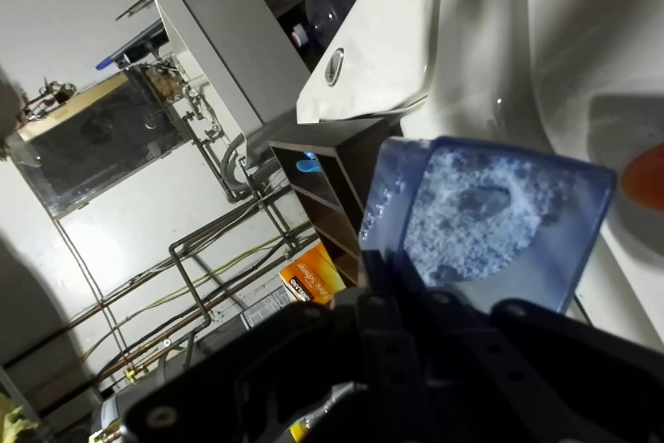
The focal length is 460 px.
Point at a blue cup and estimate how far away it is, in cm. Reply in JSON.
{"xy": [553, 253], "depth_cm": 14.8}
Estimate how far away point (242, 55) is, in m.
1.90
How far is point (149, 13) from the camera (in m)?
2.83
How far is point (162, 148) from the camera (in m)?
2.75
